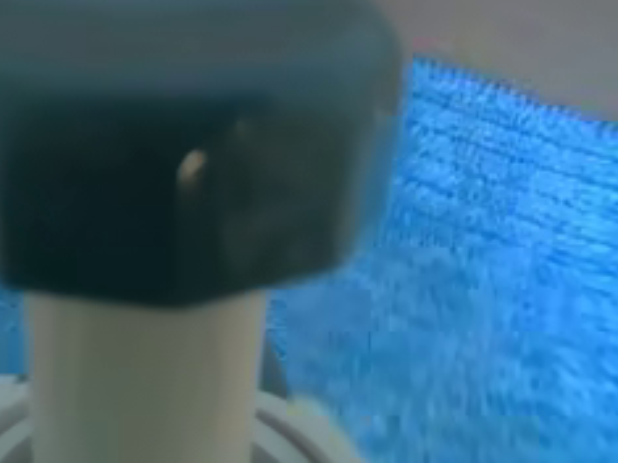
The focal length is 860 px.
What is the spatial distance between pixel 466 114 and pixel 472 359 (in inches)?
2.63

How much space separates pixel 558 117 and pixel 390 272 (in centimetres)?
6.0

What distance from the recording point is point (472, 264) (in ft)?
0.817

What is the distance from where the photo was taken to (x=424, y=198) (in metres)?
0.246

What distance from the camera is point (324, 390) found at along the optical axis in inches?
9.83

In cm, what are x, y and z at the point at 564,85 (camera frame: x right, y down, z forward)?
(6.5, -3.9, 24.9)

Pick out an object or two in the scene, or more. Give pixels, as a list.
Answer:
- pipette [145,138]

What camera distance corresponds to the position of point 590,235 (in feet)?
0.821

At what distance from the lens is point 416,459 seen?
25.3 centimetres

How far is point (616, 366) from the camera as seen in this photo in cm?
25.4

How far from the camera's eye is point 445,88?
9.62 inches

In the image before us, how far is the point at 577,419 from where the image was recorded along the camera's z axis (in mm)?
255

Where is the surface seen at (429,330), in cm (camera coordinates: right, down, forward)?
(3.1, 2.7, 25.0)
